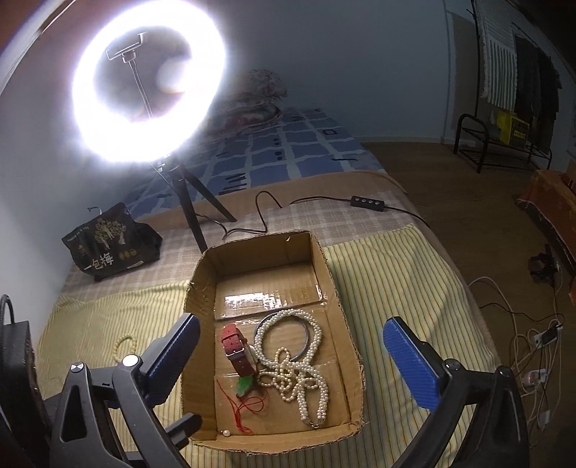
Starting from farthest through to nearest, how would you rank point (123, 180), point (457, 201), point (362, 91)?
point (362, 91) → point (457, 201) → point (123, 180)

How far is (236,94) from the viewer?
796 mm

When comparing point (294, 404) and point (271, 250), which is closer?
point (294, 404)

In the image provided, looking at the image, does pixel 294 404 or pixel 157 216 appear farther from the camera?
pixel 157 216

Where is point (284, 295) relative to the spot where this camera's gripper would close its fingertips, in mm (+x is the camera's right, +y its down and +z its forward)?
(-8, 27, 175)

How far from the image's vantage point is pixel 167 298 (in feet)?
1.085

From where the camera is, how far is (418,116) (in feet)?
4.360

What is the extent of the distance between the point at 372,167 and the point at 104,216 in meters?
0.663

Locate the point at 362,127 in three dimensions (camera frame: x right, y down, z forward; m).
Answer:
(0.553, -0.935, 1.433)

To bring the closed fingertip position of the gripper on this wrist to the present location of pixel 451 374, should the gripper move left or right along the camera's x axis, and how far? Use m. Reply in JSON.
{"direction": "right", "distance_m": 0.059}

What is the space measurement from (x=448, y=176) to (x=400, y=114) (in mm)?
669

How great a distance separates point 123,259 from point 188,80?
369mm

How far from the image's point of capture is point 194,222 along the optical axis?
0.371 metres

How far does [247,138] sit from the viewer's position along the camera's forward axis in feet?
3.003

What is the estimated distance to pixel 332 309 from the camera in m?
0.249

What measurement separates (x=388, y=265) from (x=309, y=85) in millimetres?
1443

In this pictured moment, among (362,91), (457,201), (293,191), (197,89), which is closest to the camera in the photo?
(197,89)

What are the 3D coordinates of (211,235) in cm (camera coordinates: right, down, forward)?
(-16.0, -2.9, 43.4)

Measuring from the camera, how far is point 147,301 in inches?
13.09

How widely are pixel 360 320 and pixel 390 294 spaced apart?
58 millimetres

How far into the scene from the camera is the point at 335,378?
8.48 inches

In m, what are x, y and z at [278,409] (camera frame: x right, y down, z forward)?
(-0.012, 0.177, 0.199)

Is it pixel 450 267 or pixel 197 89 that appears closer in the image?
pixel 197 89

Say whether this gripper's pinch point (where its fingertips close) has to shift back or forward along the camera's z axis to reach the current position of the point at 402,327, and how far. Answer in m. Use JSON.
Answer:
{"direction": "back", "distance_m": 0.037}

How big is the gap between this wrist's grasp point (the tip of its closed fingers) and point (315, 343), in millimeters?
142

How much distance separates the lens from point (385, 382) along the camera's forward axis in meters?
0.205

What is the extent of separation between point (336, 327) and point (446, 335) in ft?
0.516
